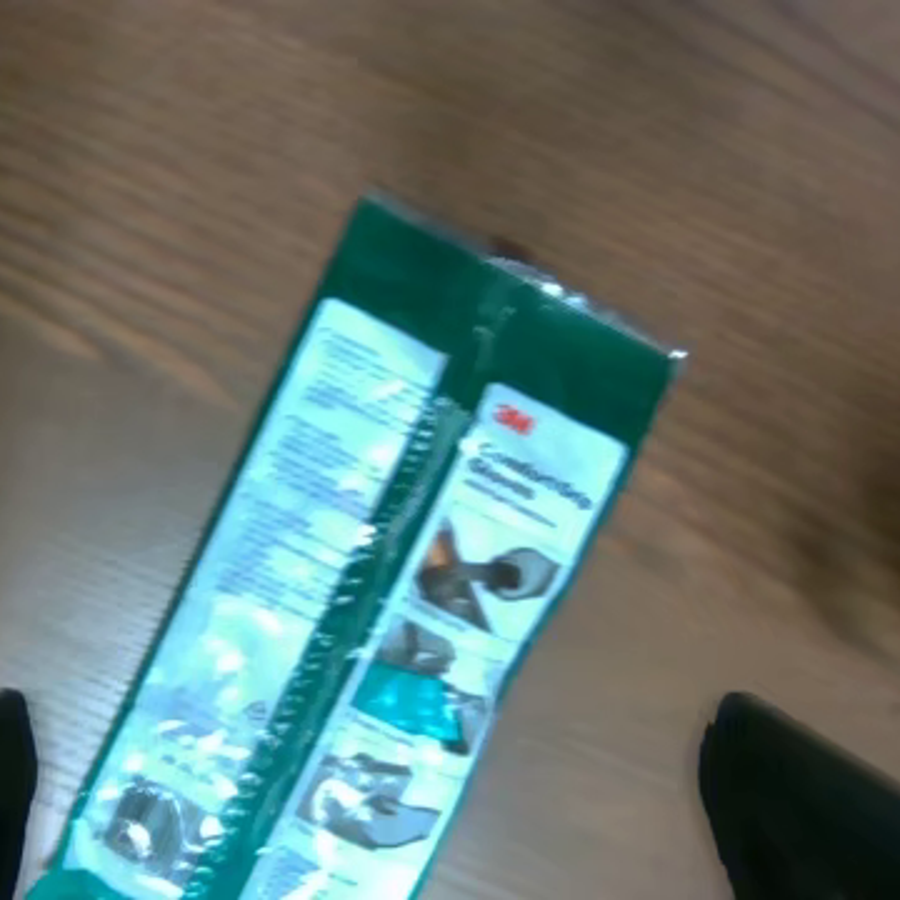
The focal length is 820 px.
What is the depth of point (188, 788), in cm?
31.0
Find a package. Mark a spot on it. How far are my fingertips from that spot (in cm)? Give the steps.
Where the fingertips would meet: at (356, 739), depth ≈ 9.5 cm
Package: at (461, 408), depth ≈ 30.4 cm
Ahead = object depth − fingertip depth = 30.4 − 9.5 = 20.9 cm
Right of the fingertips ≈ 3.7 cm
Down from the fingertips ≈ -5.0 cm
Straight-line distance = √(ahead² + right² + down²) = √(20.9² + 3.7² + (-5.0)²) = 21.8 cm
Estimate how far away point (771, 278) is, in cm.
31.8
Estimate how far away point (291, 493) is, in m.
0.308
